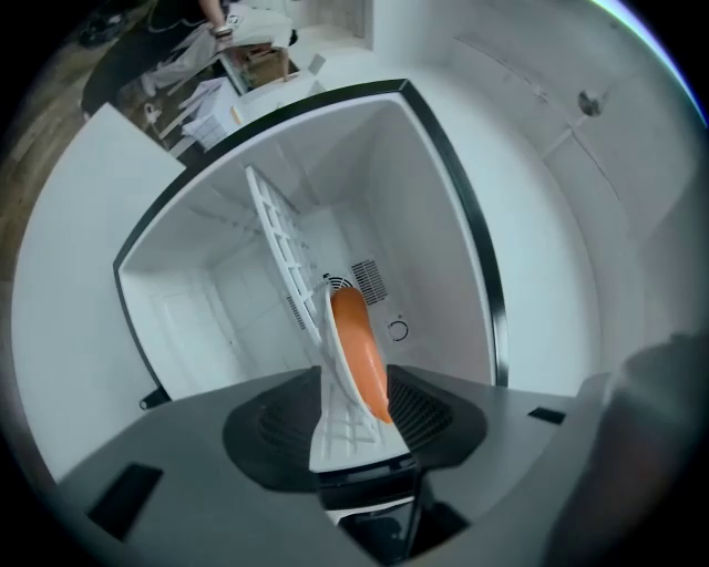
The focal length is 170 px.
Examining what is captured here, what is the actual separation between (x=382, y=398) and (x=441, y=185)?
20.6 centimetres

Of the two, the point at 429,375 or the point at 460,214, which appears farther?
the point at 460,214

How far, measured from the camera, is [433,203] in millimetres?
141

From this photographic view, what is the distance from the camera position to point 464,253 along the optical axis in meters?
0.13

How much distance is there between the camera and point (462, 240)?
128 millimetres

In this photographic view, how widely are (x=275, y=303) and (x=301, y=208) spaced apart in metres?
0.20

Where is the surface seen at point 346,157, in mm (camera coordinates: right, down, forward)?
(-13, -160, 179)

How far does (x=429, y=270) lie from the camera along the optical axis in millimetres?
212

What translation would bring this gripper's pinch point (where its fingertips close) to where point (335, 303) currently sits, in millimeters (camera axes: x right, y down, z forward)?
(-35, -29, 103)

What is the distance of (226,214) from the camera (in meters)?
0.18

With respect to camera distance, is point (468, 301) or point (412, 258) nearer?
point (468, 301)

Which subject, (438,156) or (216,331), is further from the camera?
(216,331)

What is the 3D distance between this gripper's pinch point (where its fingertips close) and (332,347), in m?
0.06

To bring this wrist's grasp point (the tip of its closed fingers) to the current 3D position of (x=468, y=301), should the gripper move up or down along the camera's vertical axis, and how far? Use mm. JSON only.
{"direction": "up", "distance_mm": 37}

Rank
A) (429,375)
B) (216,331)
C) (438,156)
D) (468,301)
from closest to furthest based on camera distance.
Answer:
(429,375)
(438,156)
(468,301)
(216,331)

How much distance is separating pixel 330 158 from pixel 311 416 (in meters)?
0.25

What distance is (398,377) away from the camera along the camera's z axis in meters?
0.08

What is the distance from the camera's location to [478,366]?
0.534ft

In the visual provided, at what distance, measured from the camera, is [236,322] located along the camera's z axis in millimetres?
331

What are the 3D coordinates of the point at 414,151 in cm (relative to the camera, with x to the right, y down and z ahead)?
(5.4, -12.3, 12.4)

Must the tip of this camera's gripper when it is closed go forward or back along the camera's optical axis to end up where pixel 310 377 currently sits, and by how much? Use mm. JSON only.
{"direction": "back", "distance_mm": 33}

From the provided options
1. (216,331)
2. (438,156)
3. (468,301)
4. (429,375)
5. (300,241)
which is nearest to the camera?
(429,375)

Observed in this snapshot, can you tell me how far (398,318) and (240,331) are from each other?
1.173ft

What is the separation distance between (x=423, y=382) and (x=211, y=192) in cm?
23.8

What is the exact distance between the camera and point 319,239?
0.32 metres

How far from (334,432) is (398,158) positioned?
1.254 ft

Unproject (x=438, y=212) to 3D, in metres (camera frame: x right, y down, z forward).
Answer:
(0.077, -0.069, 0.141)
